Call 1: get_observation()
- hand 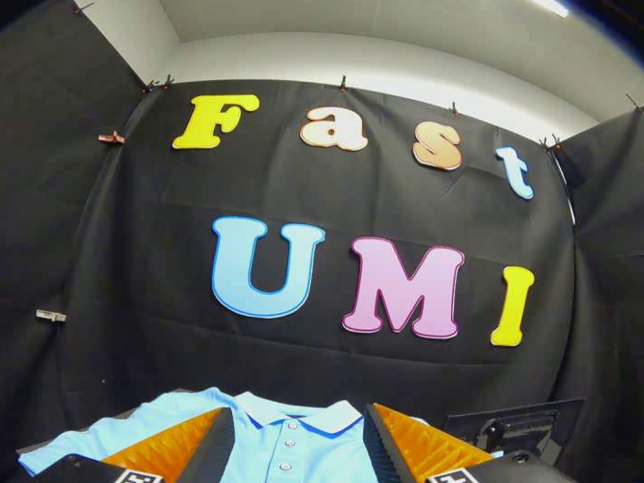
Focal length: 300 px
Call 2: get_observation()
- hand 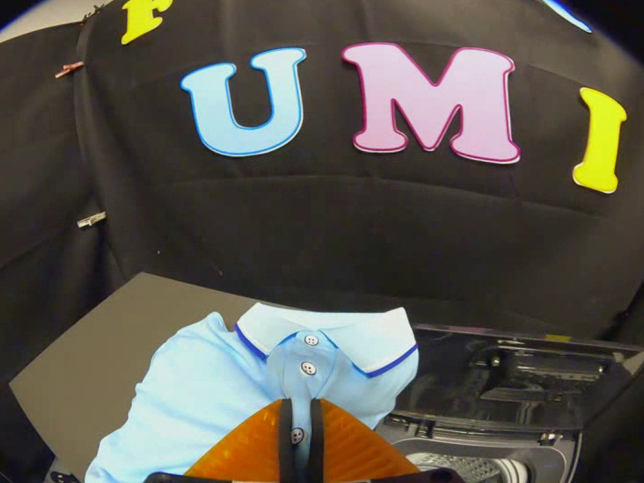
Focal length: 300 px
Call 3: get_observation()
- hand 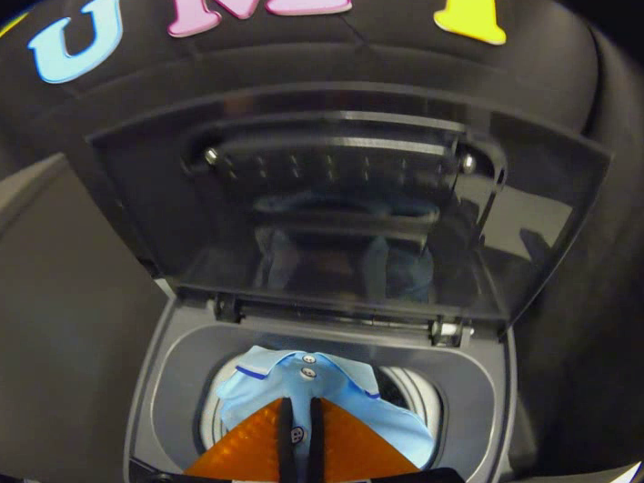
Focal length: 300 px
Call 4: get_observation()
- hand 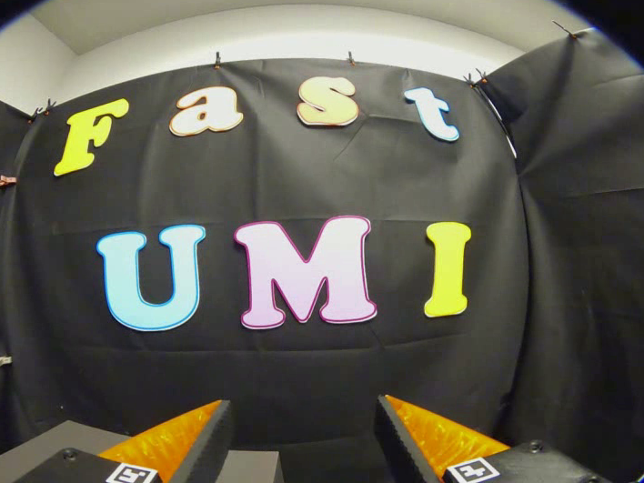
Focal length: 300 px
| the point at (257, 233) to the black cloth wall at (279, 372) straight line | 44.6 cm |
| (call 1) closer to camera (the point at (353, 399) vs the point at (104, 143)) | The point at (353, 399) |
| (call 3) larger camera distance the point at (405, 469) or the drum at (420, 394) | The drum at (420, 394) |
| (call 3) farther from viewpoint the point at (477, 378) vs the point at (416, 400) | The point at (416, 400) |
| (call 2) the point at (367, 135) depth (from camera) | 63.9 cm |
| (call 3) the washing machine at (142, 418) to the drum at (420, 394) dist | 32.2 cm |
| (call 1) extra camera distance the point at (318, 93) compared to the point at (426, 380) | 33.6 cm |
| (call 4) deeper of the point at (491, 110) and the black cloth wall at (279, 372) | The point at (491, 110) |
